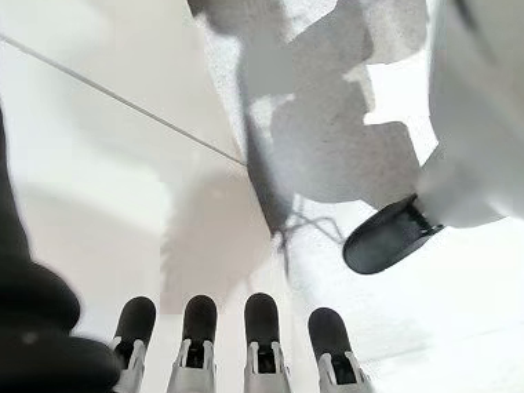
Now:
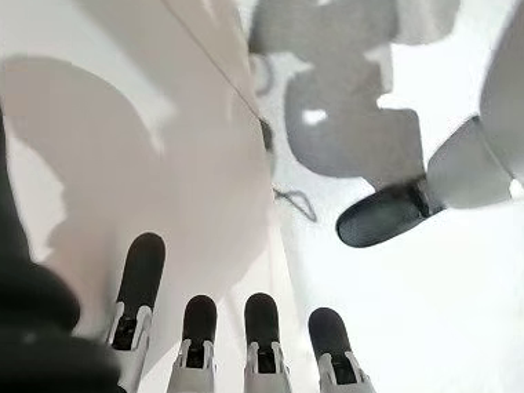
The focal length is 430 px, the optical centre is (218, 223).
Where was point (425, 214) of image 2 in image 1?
[429, 231]
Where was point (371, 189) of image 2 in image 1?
[371, 211]
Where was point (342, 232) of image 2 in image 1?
[349, 259]
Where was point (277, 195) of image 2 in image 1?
[277, 228]
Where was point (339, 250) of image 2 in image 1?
[349, 276]
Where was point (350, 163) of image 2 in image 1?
[345, 188]
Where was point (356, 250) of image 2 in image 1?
[365, 276]
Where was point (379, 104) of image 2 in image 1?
[366, 123]
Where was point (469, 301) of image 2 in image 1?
[495, 310]
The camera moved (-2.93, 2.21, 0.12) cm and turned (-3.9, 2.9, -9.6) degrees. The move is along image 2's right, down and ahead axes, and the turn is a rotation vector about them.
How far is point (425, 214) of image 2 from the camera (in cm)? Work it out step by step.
Same point in image 1: (429, 231)
Lens distortion: small
Corrected for the turn = (429, 231) rotated by (3.9, -2.9, 9.6) degrees = (401, 234)
Shift in x = 401 - 425 = -24 px
Pixels from centre = 401 - 218 = 183 px
Depth = (focal length * move right - pixels from centre * move ahead) / shift = (430 * (-2.93) - 183 * 0.12) / (-24) = (-1259.9 - 21.96) / (-24) = -1281.86 / (-24) = 53.4 cm
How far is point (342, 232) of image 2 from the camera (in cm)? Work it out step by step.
Same point in image 1: (349, 259)
Lens distortion: small
Corrected for the turn = (349, 259) rotated by (3.9, -2.9, 9.6) degrees = (320, 249)
Shift in x = 320 - 342 = -22 px
Pixels from centre = 320 - 218 = 102 px
Depth = (focal length * move right - pixels from centre * move ahead) / shift = (430 * (-2.93) - 102 * 0.12) / (-22) = (-1259.9 - 12.24) / (-22) = -1272.14 / (-22) = 57.8 cm
